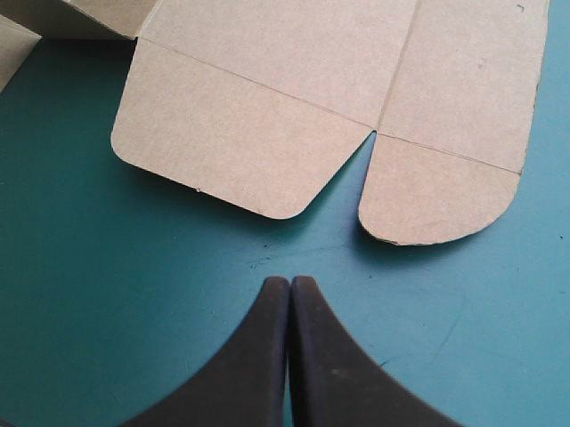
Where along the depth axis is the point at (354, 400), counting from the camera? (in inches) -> About 2.6 inches from the camera.
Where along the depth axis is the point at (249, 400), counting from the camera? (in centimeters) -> The depth is 6.5 centimeters.
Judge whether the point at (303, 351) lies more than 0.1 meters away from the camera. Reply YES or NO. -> NO
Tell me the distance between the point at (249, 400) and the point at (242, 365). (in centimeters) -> Straight line: 1.1 centimeters.
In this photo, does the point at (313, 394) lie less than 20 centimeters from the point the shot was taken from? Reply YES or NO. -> YES
